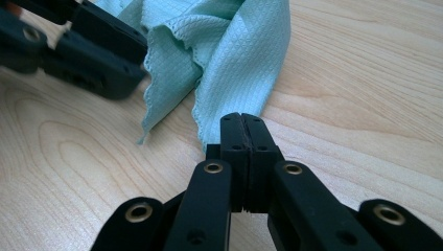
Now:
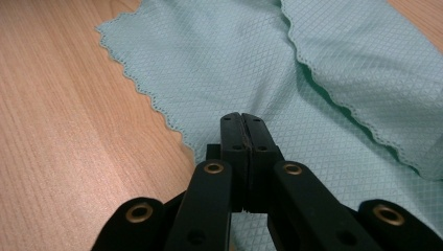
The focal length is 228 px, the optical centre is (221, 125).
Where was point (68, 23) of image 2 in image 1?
out of view
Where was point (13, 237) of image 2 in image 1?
out of view
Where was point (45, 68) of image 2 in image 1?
out of view
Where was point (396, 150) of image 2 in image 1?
hidden
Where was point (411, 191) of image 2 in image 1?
hidden
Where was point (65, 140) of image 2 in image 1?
out of view
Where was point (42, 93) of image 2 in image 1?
out of view
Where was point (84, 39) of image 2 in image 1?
out of view
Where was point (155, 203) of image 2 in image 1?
on the gripper
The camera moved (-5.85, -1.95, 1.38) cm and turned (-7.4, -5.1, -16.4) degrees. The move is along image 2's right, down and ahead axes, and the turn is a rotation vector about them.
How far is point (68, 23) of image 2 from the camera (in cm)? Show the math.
Same point in image 1: out of view, so can't triangulate
Estimated depth ~ 14.3 cm
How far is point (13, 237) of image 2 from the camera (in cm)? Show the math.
Same point in image 1: out of view, so can't triangulate
Estimated depth ~ 9.3 cm
